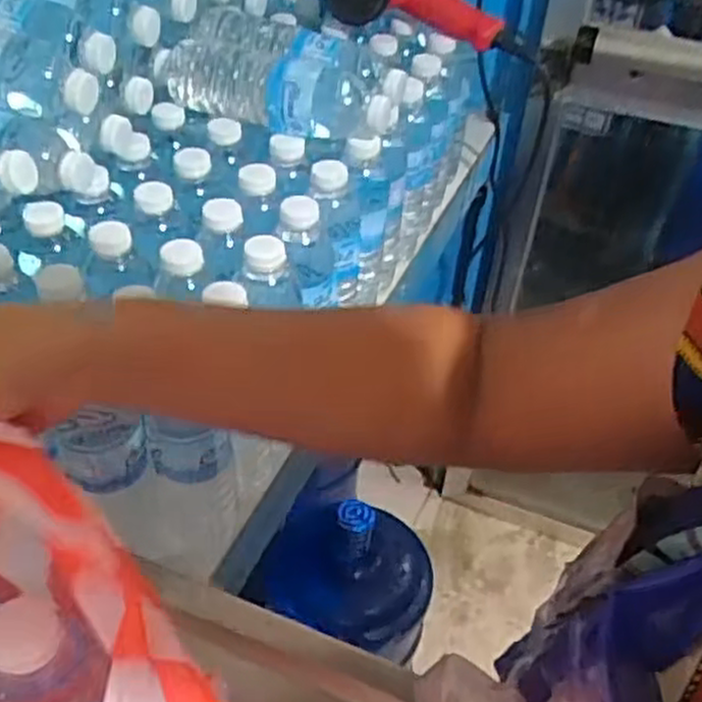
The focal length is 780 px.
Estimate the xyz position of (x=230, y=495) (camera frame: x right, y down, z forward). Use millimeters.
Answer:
(-102, 122, 640)

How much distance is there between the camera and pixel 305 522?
1074 millimetres

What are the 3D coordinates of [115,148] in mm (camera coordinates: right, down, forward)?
(-204, -173, 674)

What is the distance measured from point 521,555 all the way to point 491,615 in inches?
5.38

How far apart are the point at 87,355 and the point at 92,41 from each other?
419mm

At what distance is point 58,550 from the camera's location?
0.295m

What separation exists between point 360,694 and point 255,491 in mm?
199

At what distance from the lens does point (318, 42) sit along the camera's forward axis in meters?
0.730

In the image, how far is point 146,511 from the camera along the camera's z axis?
616mm

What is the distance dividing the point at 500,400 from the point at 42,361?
21.2 centimetres

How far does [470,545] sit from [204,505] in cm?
103.4

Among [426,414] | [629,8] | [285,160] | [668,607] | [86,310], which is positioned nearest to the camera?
[668,607]

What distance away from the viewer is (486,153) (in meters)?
1.166

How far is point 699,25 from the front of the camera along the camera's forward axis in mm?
1608

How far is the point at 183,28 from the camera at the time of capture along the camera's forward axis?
761 millimetres

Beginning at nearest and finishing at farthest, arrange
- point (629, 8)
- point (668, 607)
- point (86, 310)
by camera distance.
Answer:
point (668, 607)
point (86, 310)
point (629, 8)

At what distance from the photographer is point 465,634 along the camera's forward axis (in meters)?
1.527

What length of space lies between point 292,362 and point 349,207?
1.291 ft

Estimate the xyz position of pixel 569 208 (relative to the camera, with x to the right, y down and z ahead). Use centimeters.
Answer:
(56.7, -36.7, 210.9)

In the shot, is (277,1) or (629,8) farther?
(629,8)

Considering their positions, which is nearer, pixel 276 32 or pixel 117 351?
pixel 117 351

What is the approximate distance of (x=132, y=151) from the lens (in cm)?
69.1

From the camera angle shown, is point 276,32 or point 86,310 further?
point 276,32
